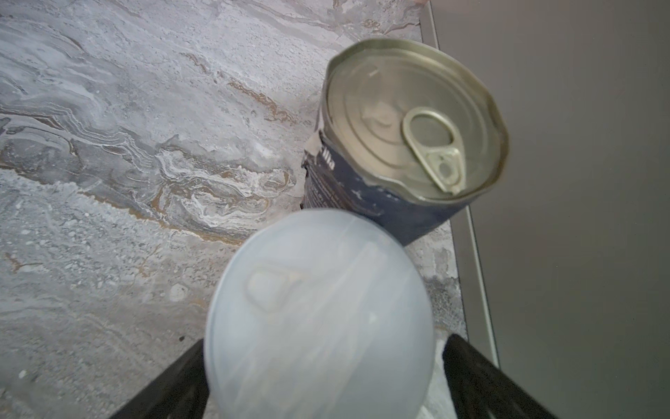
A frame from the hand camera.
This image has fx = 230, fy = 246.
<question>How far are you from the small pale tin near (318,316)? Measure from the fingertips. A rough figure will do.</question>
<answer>3cm</answer>
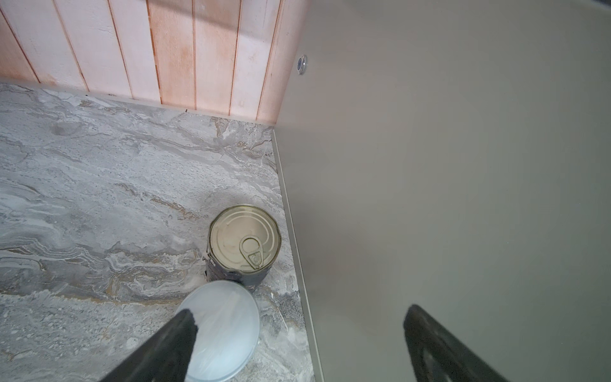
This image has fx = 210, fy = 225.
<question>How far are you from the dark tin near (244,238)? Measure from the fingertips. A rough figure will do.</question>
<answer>14cm</answer>
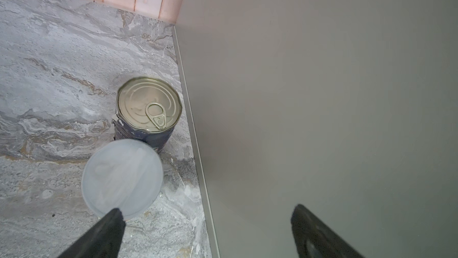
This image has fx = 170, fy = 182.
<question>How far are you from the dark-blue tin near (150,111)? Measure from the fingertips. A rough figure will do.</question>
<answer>14cm</answer>
